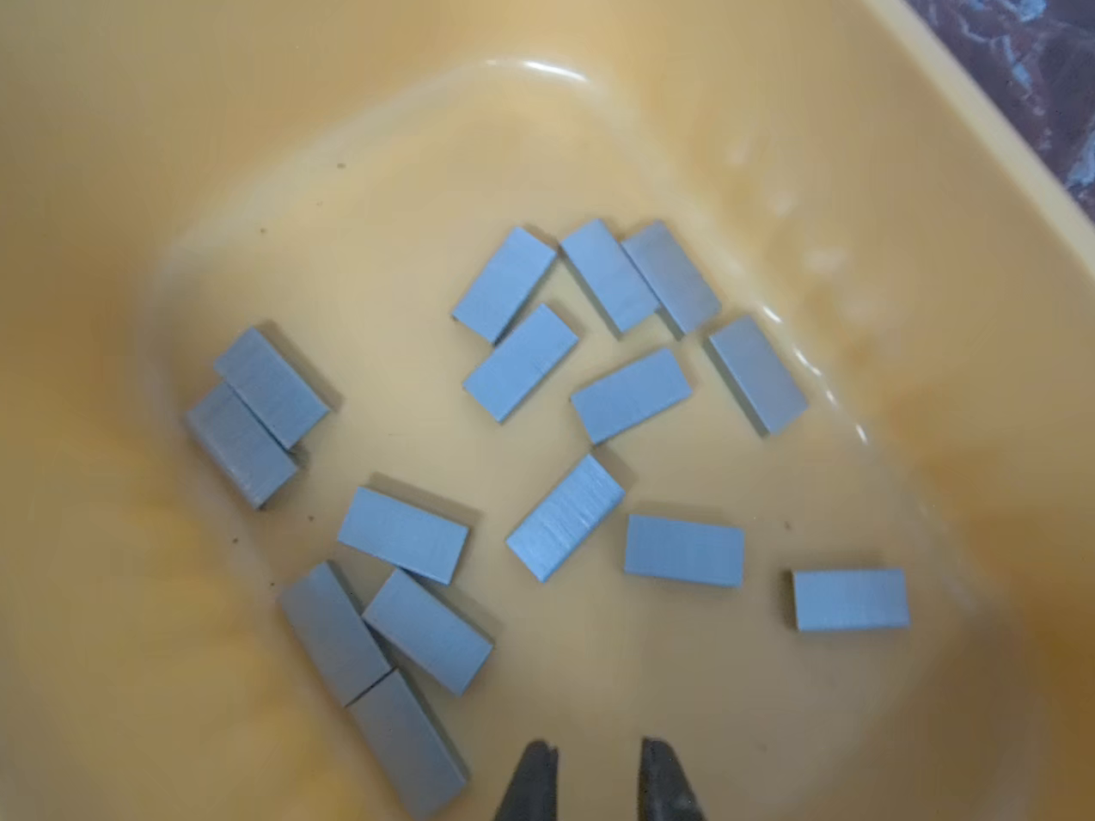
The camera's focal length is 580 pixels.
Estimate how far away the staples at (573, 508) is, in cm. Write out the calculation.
True size ≈ 2.8 cm
Edge pixels: (523, 563), (607, 473)
Size in pixels = √((607 − 523)² + (563 − 473)²) = 123 px
Depth = focal length × true size ÷ size in pixels = 580 × 2.8 ÷ 123 = 13.2 cm
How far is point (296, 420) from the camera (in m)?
0.134
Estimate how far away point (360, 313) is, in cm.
14.3
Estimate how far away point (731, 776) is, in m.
0.130
